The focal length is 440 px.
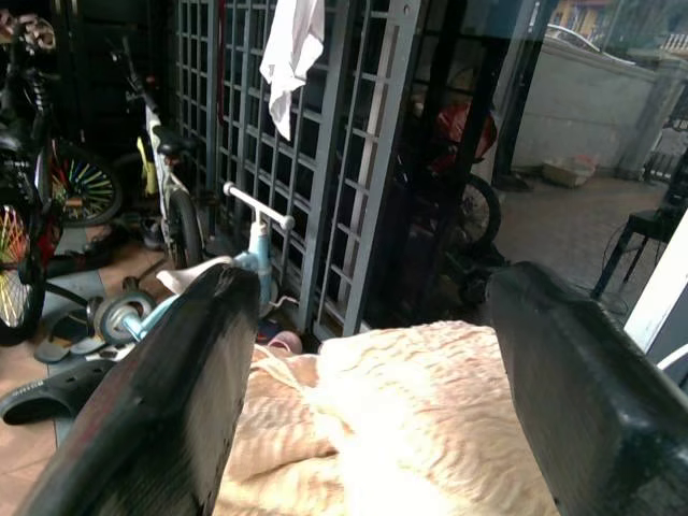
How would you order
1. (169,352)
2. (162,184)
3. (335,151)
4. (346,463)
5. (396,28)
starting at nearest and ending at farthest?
1. (169,352)
2. (346,463)
3. (396,28)
4. (335,151)
5. (162,184)

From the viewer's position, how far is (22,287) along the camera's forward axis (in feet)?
4.11

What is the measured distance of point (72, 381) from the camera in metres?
1.08

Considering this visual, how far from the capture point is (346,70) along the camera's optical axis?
1133 millimetres

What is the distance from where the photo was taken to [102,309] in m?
1.26

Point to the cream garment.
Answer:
(398, 420)

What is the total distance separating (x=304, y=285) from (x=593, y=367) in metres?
1.35

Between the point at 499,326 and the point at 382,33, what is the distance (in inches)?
44.97

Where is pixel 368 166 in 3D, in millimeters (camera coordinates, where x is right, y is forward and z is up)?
(66, 1180, 229)

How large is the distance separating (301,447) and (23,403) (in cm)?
117.6

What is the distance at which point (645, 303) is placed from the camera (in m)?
0.81

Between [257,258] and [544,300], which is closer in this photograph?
[544,300]

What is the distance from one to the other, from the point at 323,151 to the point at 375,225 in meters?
0.27

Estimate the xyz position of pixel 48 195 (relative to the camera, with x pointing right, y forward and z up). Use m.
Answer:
(-0.934, 1.379, 0.176)

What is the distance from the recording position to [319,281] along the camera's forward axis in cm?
141.3

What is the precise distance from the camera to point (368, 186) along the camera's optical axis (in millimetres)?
1192

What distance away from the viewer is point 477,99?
45.61 inches

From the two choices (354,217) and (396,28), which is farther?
(354,217)
